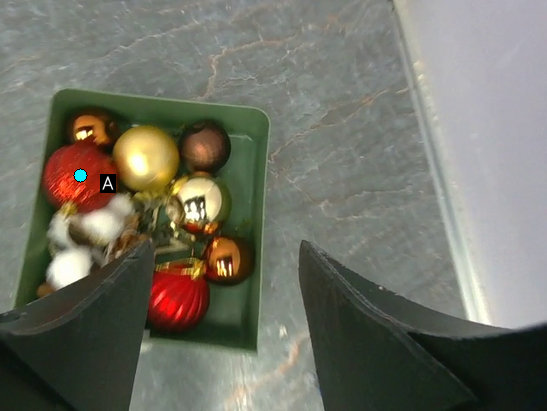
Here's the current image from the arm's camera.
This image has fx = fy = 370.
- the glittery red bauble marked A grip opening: 2.1 inches
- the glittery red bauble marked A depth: 11.1 inches
